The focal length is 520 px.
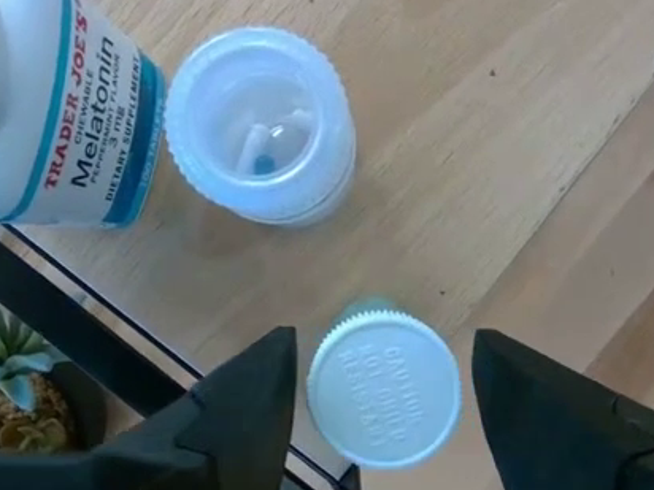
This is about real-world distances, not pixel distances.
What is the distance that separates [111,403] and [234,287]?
195mm

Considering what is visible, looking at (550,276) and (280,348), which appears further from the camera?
(550,276)

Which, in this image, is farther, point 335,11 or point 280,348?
point 335,11

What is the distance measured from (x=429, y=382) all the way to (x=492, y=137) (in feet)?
0.278

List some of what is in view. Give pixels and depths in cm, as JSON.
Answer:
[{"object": "white-capped bottle", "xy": [383, 389], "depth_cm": 8.6}]

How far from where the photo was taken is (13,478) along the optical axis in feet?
0.112

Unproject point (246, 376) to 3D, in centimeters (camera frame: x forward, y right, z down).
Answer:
(8.0, -1.2, 2.0)

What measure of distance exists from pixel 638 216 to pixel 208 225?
9.75 inches

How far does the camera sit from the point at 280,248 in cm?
14.8

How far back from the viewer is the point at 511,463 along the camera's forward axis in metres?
0.084

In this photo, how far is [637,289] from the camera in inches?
11.07

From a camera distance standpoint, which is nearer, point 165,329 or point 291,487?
point 291,487

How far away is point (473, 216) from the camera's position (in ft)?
0.473

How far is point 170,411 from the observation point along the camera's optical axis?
0.224 ft

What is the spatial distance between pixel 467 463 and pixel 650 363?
11.9 cm

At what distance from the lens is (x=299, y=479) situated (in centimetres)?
11.8

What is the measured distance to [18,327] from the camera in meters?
0.225

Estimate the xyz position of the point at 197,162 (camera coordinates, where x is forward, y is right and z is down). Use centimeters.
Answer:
(8.9, -2.2, -1.4)
